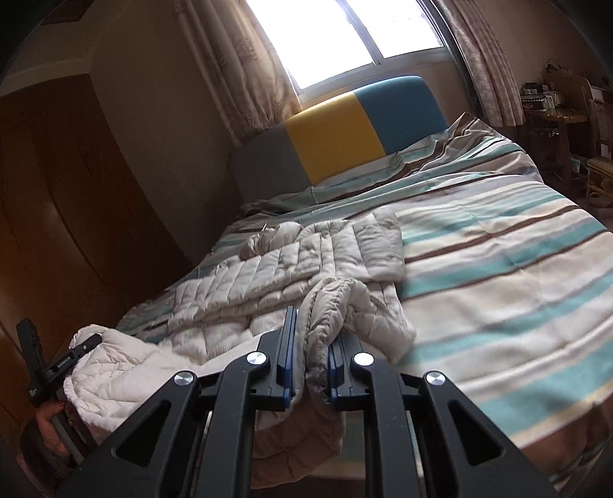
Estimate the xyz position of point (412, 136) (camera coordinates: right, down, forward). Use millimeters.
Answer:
(499, -565, 920)

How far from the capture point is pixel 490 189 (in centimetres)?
38.5

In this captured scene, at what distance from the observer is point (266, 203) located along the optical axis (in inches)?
43.61

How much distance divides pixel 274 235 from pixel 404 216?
1.027ft

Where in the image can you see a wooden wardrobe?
(49, 214)

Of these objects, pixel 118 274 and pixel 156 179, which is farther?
pixel 156 179

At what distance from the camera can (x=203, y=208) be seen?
1627 mm

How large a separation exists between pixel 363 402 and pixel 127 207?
2010 mm

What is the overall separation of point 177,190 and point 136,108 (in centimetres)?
83.7

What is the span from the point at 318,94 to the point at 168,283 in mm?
1726

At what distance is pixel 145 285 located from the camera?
1.44m

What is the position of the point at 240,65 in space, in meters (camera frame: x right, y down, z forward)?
(-0.340, -0.997, 0.886)

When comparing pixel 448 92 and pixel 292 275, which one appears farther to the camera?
pixel 448 92

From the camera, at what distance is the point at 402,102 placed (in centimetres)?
87.3

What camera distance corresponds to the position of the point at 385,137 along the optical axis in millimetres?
947

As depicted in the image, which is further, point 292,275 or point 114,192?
point 114,192

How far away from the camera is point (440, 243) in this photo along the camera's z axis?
34.9 centimetres

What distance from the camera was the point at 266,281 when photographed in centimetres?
39.3
